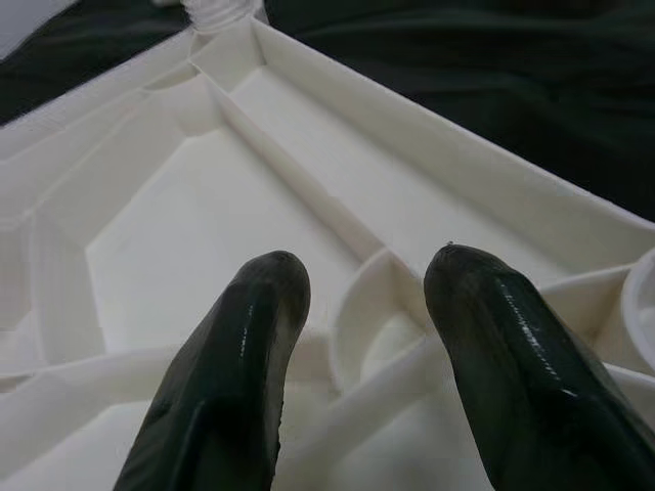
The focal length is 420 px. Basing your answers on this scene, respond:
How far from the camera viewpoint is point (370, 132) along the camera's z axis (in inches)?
7.25

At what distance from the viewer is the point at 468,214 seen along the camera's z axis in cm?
15.0

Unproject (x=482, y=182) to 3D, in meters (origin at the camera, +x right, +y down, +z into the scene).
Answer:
(0.052, -0.022, 0.140)

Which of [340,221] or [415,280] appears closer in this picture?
[415,280]

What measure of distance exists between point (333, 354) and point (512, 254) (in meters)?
0.074

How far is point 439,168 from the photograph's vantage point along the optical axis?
0.154m

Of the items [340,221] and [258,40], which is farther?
[258,40]

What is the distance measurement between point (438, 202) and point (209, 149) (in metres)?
0.124

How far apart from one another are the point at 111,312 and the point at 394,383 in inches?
4.54

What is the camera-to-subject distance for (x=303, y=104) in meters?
0.219

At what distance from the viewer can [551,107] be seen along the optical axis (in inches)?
6.40

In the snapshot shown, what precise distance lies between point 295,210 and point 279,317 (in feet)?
0.353

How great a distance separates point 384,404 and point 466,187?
3.20 inches

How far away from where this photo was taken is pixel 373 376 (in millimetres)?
112

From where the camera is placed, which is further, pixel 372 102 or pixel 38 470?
pixel 372 102

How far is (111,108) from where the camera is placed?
0.216 m

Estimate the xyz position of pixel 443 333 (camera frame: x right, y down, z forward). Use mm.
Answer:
(24, 19, 88)

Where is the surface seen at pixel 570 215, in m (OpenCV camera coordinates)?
(0.071, -0.009, 0.121)

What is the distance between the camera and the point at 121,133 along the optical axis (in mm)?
209

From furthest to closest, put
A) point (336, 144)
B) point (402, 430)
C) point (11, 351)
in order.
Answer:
point (336, 144), point (11, 351), point (402, 430)

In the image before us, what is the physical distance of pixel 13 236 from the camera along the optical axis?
0.616 ft

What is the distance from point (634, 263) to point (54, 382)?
0.162 meters

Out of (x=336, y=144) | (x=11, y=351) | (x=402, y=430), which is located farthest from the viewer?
(x=336, y=144)
